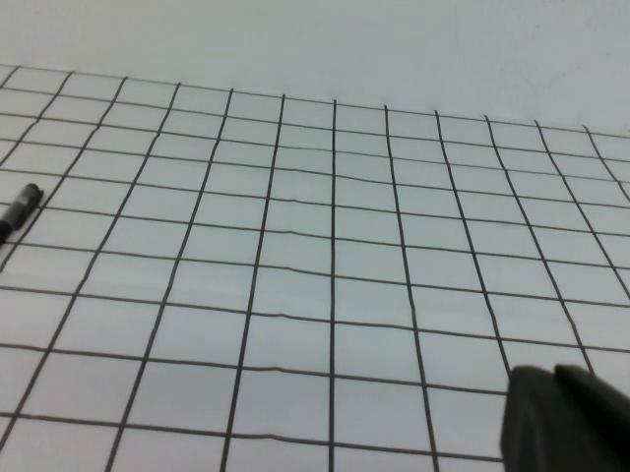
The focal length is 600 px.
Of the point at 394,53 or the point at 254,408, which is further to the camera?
the point at 394,53

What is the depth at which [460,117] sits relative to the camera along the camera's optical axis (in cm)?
55.8

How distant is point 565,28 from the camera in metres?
0.503

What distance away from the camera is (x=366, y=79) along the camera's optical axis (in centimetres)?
54.0

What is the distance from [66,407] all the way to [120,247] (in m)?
0.118

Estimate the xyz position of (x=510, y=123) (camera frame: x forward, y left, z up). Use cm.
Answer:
(55.7, -18.2, 11.7)

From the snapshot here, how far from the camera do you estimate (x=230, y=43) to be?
525mm

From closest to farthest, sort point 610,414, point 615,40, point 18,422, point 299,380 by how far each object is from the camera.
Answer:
point 610,414
point 18,422
point 299,380
point 615,40

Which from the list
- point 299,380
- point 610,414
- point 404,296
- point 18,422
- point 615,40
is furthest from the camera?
point 615,40

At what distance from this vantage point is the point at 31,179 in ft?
1.363

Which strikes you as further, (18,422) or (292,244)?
(292,244)

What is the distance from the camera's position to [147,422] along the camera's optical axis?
0.281 metres

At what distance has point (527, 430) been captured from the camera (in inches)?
4.01

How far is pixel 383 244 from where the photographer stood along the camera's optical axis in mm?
405

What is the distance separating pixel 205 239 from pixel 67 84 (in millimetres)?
241

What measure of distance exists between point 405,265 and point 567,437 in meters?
0.303

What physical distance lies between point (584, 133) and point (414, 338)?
334mm

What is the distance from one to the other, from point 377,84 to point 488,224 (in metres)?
0.184

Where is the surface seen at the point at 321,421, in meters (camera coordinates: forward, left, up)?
(0.292, -0.004, -0.084)

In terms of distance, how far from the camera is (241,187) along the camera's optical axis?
438 mm

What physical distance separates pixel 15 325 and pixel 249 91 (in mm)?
317

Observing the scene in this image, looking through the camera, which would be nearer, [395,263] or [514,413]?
[514,413]

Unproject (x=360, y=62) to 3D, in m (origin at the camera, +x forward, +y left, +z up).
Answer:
(0.530, -0.042, 0.165)
